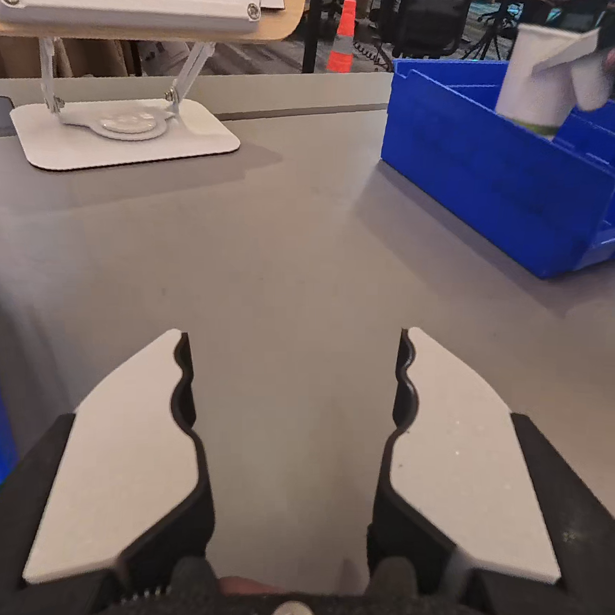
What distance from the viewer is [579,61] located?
37.2 cm

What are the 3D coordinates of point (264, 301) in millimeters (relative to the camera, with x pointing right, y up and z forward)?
(-34, 2, 299)

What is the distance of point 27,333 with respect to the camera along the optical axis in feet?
0.802

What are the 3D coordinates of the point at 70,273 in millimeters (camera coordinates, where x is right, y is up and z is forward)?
(-179, 23, 291)

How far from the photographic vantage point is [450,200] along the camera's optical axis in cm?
45.2

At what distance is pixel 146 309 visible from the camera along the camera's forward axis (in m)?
0.275

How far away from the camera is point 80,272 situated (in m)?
0.294

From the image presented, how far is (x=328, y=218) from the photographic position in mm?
406

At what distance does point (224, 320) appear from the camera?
279mm

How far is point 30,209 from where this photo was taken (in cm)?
34.3

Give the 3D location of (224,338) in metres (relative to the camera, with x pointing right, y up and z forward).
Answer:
(-0.059, -0.023, 0.266)

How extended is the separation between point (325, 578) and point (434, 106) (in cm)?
44.2

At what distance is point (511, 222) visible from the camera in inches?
15.34

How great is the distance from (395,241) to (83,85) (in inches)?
19.05
